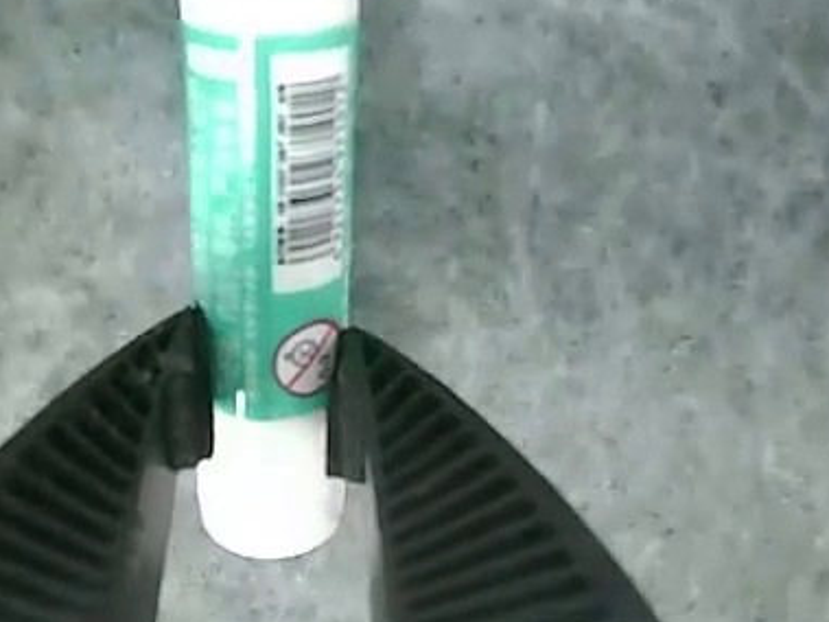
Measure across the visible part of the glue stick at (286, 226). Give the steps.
Actual size: about 1.8 cm
Endpoints: (191, 226), (348, 226)
Apparent size = 348 - 191 = 157 px
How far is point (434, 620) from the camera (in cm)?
8.5
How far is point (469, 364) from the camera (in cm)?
13.8
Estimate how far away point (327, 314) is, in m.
0.117
